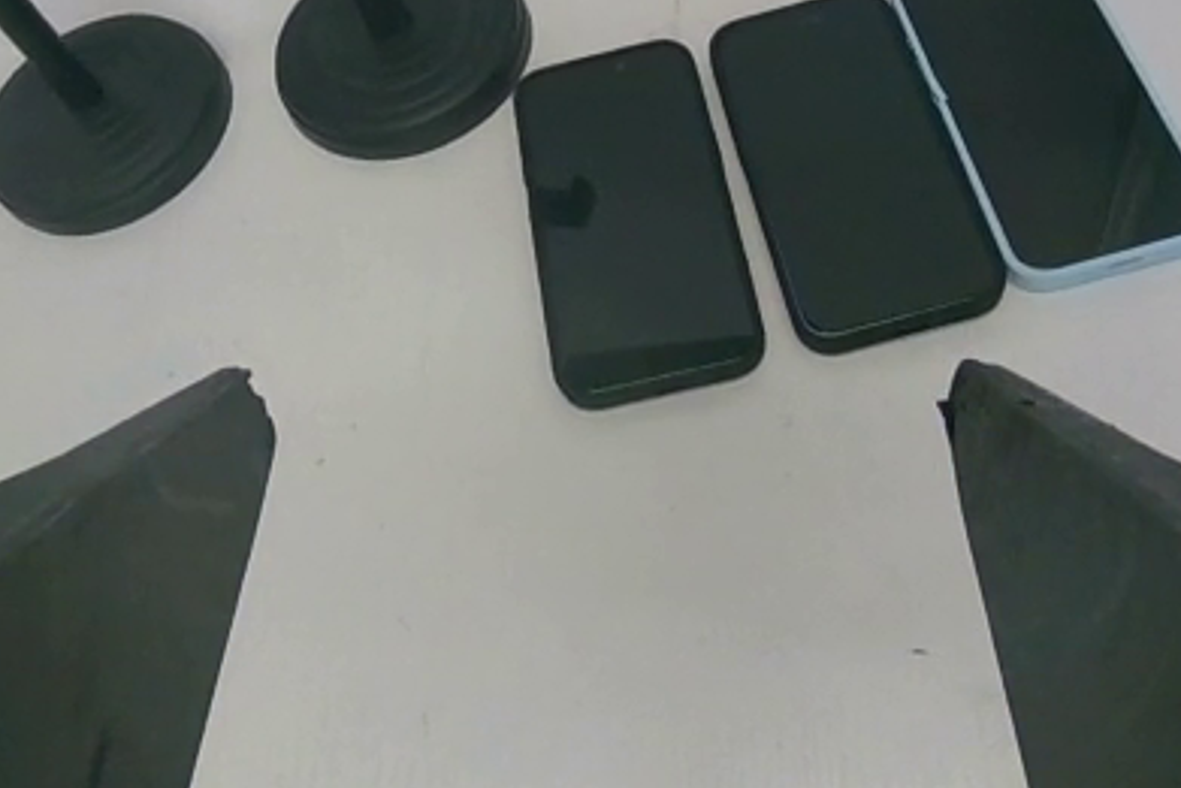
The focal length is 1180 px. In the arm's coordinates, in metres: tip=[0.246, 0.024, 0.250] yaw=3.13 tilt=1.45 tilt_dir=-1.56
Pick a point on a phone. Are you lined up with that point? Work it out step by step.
Phone: pixel (874, 224)
Where the gripper would land if lowered vertically: (758, 735)
Gap right in the image ≈ 0.052 m
Gap up in the image ≈ 0.168 m
Image right, in the arm's axes = (cos(yaw), sin(yaw)) = (cos(3.13), sin(3.13)) = (-1.000, 0.012)
Image up, in the arm's axes = (-sin(yaw), cos(yaw)) = (-0.012, -1.000)
Move = gap right × image right + gap up × image up = 0.052 × (-1.000, 0.012) + 0.168 × (-0.012, -1.000) = (-0.054, -0.167) m
Target = tip + move = (0.246, 0.024) + (-0.054, -0.167) = (0.192, -0.143) m
Length of the move = √((-0.054)² + (-0.167)²) = 0.176 m
Lined up (within 0.02 m)? 0.176 ≥ 0.02, so no
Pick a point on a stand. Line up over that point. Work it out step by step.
Stand: pixel (110, 119)
Where the gripper would land if lowered vertically: (758, 735)
Gap right in the image ≈ -0.260 m
Gap up in the image ≈ 0.251 m
Image right, in the arm's axes = (cos(yaw), sin(yaw)) = (cos(3.13), sin(3.13)) = (-1.000, 0.012)
Image up, in the arm's axes = (-sin(yaw), cos(yaw)) = (-0.012, -1.000)
Move = gap right × image right + gap up × image up = -0.260 × (-1.000, 0.012) + 0.251 × (-0.012, -1.000) = (0.257, -0.254) m
Target = tip + move = (0.246, 0.024) + (0.257, -0.254) = (0.503, -0.230) m
Length of the move = √(0.257² + (-0.254)²) = 0.361 m
Lined up already (within 0.02 m)? 0.361 ≥ 0.02, so no
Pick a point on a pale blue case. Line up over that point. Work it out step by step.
Pale blue case: pixel (1043, 282)
Where the gripper would land if lowered vertically: (758, 735)
Gap right in the image ≈ 0.106 m
Gap up in the image ≈ 0.142 m
Image right, in the arm's axes = (cos(yaw), sin(yaw)) = (cos(3.13), sin(3.13)) = (-1.000, 0.012)
Image up, in the arm's axes = (-sin(yaw), cos(yaw)) = (-0.012, -1.000)
Move = gap right × image right + gap up × image up = 0.106 × (-1.000, 0.012) + 0.142 × (-0.012, -1.000) = (-0.108, -0.141) m
Target = tip + move = (0.246, 0.024) + (-0.108, -0.141) = (0.138, -0.117) m
Length of the move = √((-0.108)² + (-0.141)²) = 0.178 m
Lined up already (within 0.02 m)? 0.178 ≥ 0.02, so no
